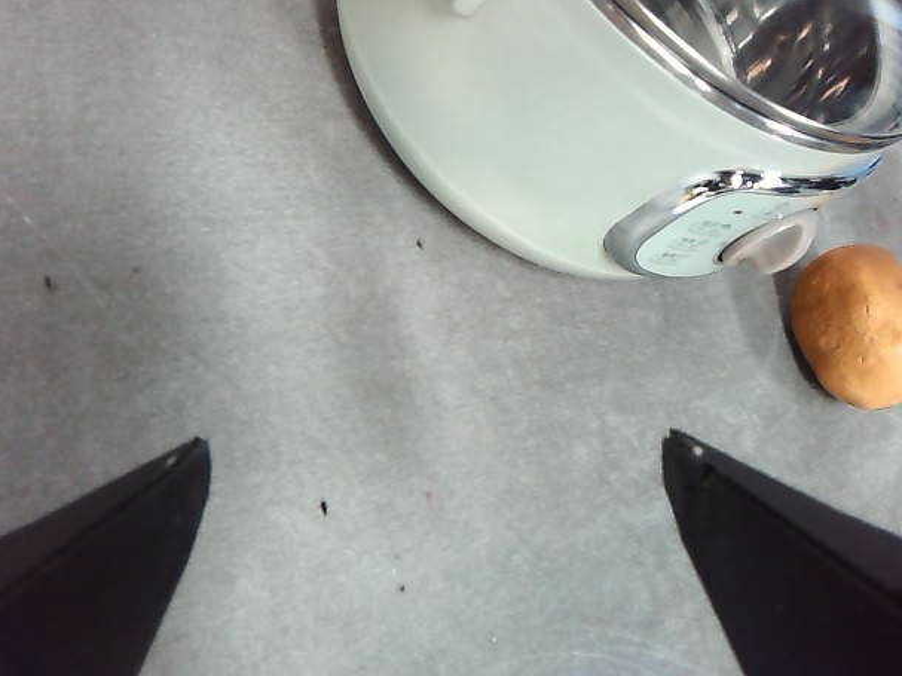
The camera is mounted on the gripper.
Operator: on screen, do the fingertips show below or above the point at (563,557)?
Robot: Above
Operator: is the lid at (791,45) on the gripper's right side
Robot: Yes
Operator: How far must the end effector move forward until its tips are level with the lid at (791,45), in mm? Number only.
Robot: 249
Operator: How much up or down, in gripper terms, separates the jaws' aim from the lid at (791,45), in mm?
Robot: 82 up
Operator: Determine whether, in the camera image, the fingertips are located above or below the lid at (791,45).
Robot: Below
